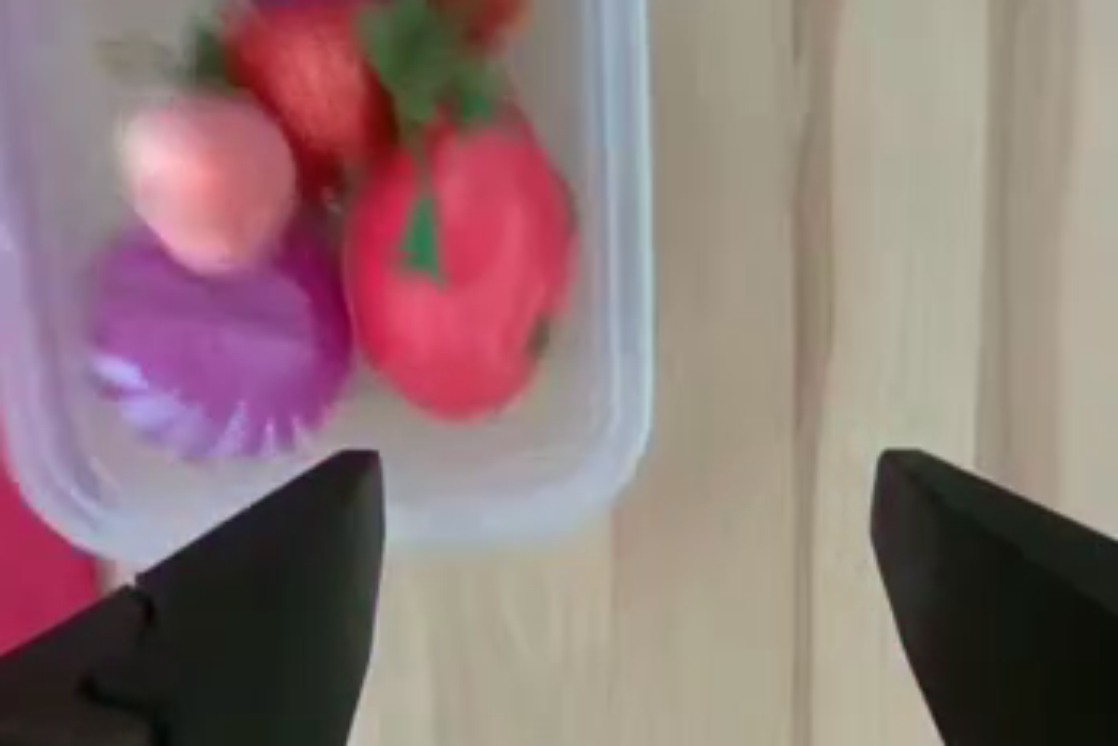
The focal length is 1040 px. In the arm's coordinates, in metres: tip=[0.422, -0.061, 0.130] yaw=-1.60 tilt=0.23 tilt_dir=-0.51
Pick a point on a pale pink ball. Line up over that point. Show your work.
Pale pink ball: pixel (207, 165)
Spot straight below the gripper: (543, 348)
Error right in the picture ~ -0.059 m
Error up in the picture ~ 0.036 m
Picture right, in the arm's axes = (cos(yaw), sin(yaw)) = (cos(-1.60), sin(-1.60)) = (-0.029, -1.000)
Picture up, in the arm's axes = (-sin(yaw), cos(yaw)) = (1.000, -0.029)
Move = error right * picture right + error up * picture up = -0.059 * (-0.029, -1.000) + 0.036 * (1.000, -0.029) = (0.038, 0.058) m
Target = tip + move = (0.422, -0.061) + (0.038, 0.058) = (0.460, -0.003) m
Distance to move = sqrt(0.038**2 + 0.058**2) = 0.069 m
Already lined up (within 0.02 m)? 0.069 >= 0.02, so no
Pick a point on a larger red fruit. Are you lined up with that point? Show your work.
Larger red fruit: pixel (457, 252)
Spot straight below the gripper: (543, 348)
Error right in the picture ~ -0.017 m
Error up in the picture ~ 0.020 m
Picture right, in the arm's axes = (cos(yaw), sin(yaw)) = (cos(-1.60), sin(-1.60)) = (-0.029, -1.000)
Picture up, in the arm's axes = (-sin(yaw), cos(yaw)) = (1.000, -0.029)
Move = error right * picture right + error up * picture up = -0.017 * (-0.029, -1.000) + 0.020 * (1.000, -0.029) = (0.020, 0.016) m
Target = tip + move = (0.422, -0.061) + (0.020, 0.016) = (0.442, -0.045) m
Distance to move = sqrt(0.020**2 + 0.016**2) = 0.026 m
Lined up (within 0.02 m)? 0.026 >= 0.02, so no
